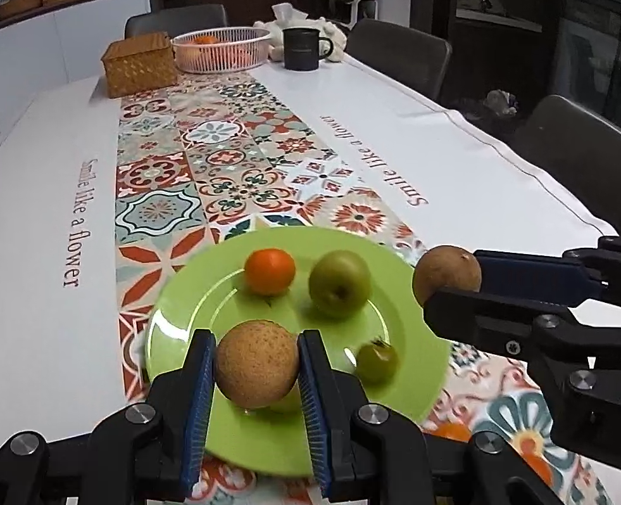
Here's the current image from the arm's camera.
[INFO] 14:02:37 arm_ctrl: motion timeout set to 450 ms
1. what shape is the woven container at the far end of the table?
It's boxy, with roughly rectangular sides.
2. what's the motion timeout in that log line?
450 ms
3. If I'm looking through this camera, how far away is the black mug located at (303, 47)? Answer in centimeters. A rough figure will do.
approx. 81 cm
4. Which is farther out, the spot located at (139, 66) or the spot located at (340, 283)?
the spot located at (139, 66)
5. In terms of distance from the camera, does the point at (116, 71) exceed the light brown pear located at (257, 364)? True or false?
true
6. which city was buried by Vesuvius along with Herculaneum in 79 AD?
Pompeii was buried in the same eruption.
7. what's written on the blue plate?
The plate is green, with no visible writing.
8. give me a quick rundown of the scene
A long table with a white cover and a patterned tile-style strip down the middle holds a plate of fruit. Two black grippers are in view, each with a round brown fruit. A woven box, a basket and a dark mug sit at the far end, with dark chairs around the table.
